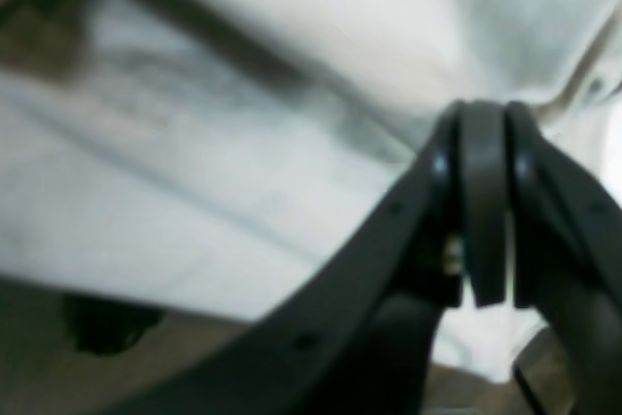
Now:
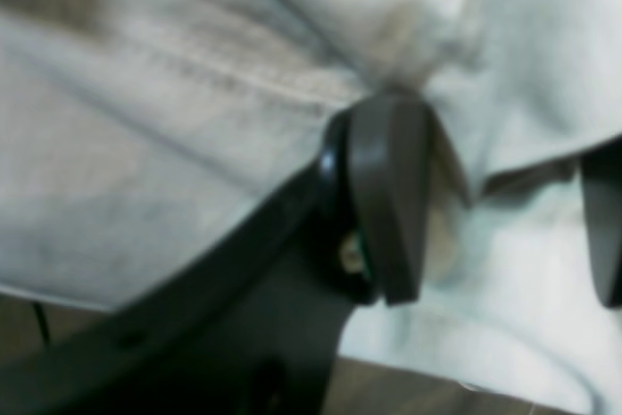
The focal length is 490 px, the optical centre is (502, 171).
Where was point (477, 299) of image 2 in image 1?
hidden
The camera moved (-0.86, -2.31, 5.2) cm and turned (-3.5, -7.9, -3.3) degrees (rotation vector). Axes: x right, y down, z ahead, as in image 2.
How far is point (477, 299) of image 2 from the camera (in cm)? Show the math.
Match in image 1: hidden, so can't triangulate
Depth by eye ≈ 12.1 cm
